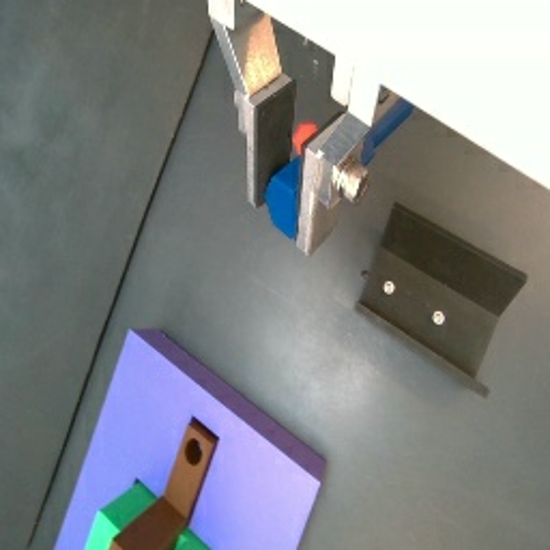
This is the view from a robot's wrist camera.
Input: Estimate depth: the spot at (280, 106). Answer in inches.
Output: Roughly 5.2 in.
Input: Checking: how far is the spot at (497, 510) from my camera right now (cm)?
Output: Roughly 30.7 cm.
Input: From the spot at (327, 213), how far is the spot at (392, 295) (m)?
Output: Roughly 0.230 m.
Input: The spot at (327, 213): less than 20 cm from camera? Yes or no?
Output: Yes.
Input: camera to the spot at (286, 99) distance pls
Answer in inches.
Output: Roughly 5.3 in.
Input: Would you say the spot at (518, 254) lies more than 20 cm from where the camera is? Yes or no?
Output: Yes.
